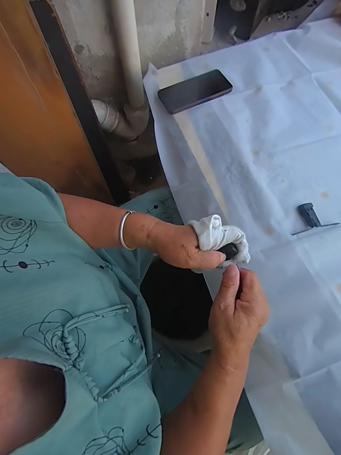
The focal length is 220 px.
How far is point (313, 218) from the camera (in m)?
0.389
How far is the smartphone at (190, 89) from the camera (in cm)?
51.9
